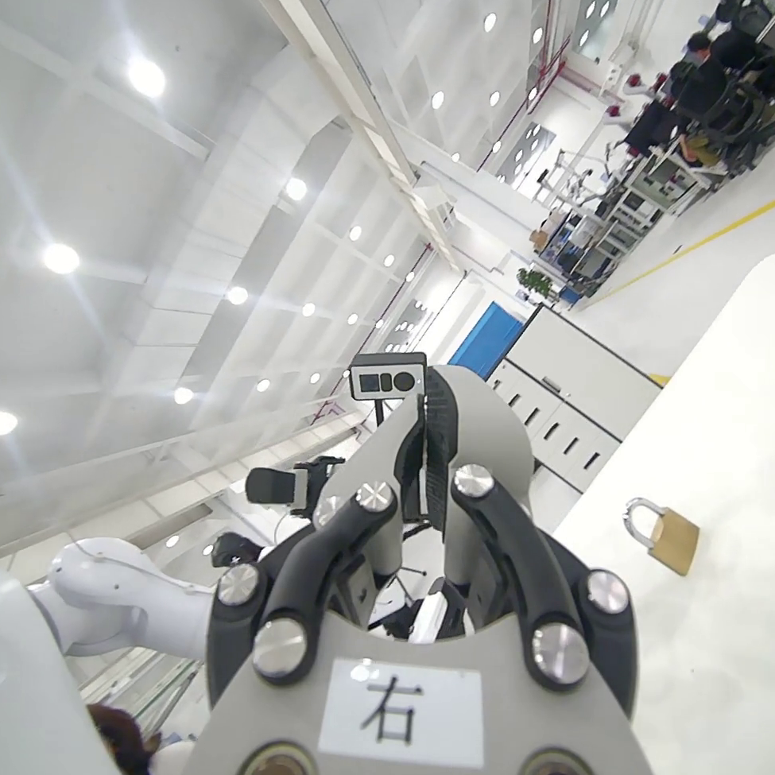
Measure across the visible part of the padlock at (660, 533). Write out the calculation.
Real size ~ 4.3 cm
Opposite edges: (647, 553), (675, 511)
Size in the image = sqrt((675 - 647)**2 + (553 - 511)**2) = 50 px
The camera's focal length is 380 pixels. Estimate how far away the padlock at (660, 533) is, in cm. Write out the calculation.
Distance from the camera = focal length * real size / size in the image = 380 * 4.3 / 50 = 32.7 cm
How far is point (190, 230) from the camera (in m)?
3.61
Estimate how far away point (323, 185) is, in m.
4.85
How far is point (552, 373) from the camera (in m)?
2.38
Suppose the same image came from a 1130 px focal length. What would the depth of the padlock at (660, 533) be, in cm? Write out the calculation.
Distance from the camera = focal length * real size / size in the image = 1130 * 4.3 / 50 = 97.2 cm
